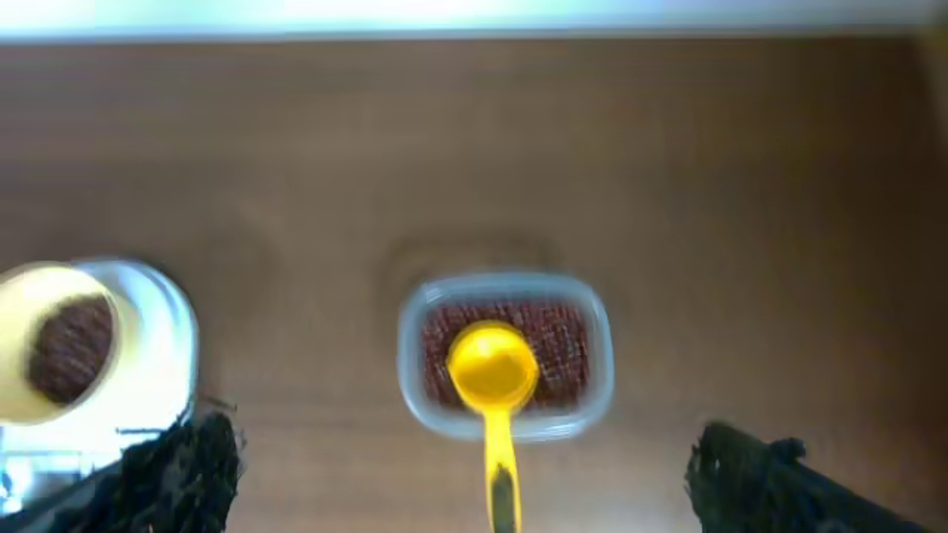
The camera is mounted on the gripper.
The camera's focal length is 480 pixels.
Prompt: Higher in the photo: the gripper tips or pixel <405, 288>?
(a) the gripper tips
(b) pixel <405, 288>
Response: (b)

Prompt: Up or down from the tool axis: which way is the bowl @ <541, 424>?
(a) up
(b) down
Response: (b)

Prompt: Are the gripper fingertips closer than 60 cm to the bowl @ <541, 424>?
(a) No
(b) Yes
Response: (b)

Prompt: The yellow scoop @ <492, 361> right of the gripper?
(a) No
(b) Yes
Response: (b)

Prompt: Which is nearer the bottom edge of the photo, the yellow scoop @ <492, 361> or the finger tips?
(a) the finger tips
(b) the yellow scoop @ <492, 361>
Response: (a)

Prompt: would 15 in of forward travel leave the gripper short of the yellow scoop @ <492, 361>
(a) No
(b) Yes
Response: (a)

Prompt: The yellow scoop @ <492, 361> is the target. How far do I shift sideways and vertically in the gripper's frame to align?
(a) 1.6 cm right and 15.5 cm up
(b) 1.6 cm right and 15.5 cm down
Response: (b)

